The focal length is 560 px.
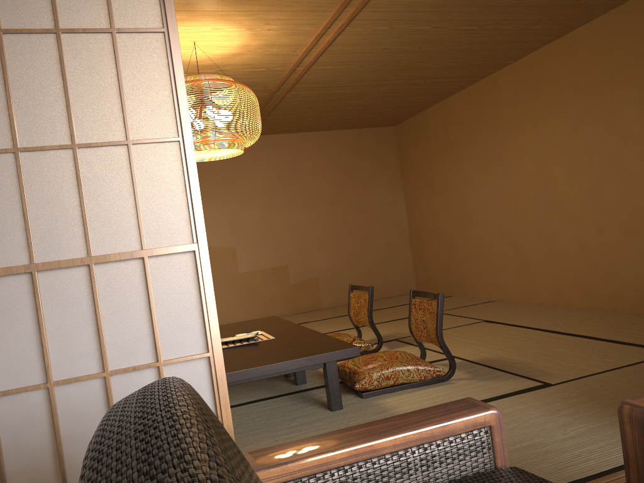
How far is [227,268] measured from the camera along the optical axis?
745 cm

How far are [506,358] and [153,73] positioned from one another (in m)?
2.91

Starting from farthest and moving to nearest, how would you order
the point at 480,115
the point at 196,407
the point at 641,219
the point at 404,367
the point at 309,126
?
the point at 309,126, the point at 480,115, the point at 641,219, the point at 404,367, the point at 196,407

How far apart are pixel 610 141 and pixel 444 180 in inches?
104

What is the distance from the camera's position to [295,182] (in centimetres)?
777

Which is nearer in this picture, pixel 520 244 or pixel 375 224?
pixel 520 244

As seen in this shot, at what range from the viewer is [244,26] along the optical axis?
3.84 meters

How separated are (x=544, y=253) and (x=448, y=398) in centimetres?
305

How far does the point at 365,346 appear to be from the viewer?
4447 mm

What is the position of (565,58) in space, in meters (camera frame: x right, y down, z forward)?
(2.19, -1.75, 5.03)

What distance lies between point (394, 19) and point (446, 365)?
2.52 metres

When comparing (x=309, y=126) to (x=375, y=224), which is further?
(x=375, y=224)

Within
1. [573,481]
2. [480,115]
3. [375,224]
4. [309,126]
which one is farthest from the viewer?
[375,224]

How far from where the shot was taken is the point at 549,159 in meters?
5.38

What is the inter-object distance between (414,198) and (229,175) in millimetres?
2632

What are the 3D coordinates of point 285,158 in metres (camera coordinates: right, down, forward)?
(-0.50, -1.30, 7.74)

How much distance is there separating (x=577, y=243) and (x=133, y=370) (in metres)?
4.73

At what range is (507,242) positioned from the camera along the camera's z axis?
6150 millimetres

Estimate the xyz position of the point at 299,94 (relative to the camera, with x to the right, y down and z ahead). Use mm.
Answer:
(-231, -1643, 5774)

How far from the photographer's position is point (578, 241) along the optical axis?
204 inches

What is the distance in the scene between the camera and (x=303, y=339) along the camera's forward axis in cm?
355

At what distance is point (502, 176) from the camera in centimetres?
609
